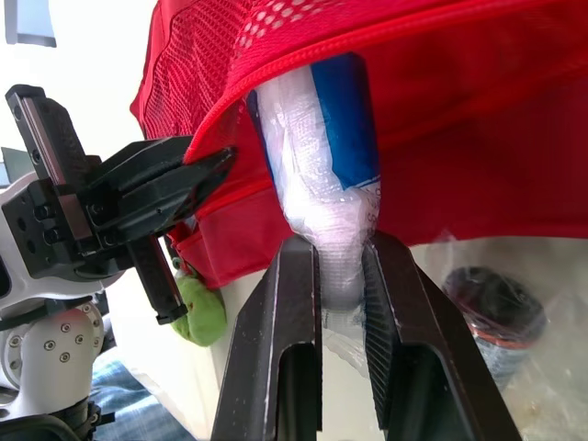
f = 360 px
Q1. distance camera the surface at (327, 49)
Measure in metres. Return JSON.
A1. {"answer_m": 0.065}

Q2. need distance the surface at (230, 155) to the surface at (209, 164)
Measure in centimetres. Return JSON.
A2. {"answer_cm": 0.8}

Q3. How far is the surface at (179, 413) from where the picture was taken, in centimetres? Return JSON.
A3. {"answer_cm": 39.5}

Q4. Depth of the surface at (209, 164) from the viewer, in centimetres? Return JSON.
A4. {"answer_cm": 12.2}

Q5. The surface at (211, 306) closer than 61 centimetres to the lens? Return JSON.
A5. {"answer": true}

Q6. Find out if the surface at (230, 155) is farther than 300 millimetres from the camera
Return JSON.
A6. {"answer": false}

